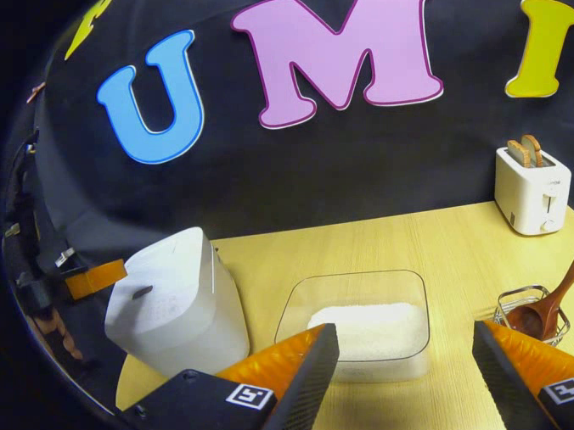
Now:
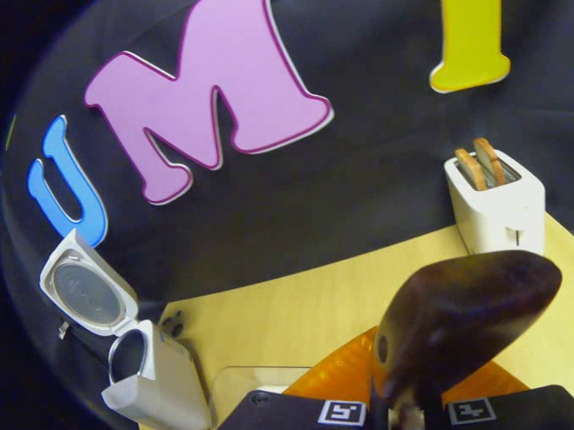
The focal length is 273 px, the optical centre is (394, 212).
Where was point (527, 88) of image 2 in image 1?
[566, 106]
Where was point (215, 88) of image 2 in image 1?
[367, 50]
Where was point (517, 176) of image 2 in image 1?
[552, 164]
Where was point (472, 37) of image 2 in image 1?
[539, 63]
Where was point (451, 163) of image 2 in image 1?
[502, 150]
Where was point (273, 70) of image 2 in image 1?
[413, 52]
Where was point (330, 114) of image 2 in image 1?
[441, 92]
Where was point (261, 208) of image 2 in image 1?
[356, 153]
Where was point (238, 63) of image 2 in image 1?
[390, 38]
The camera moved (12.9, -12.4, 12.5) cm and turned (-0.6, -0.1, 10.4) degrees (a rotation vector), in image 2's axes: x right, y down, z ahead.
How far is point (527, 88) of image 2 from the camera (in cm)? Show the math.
In image 1: (566, 106)
Lens distortion: too large to triangulate
Estimated depth ≈ 42.5 cm
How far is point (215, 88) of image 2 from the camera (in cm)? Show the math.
In image 1: (367, 50)
Lens distortion: too large to triangulate
Estimated depth ≈ 26.5 cm
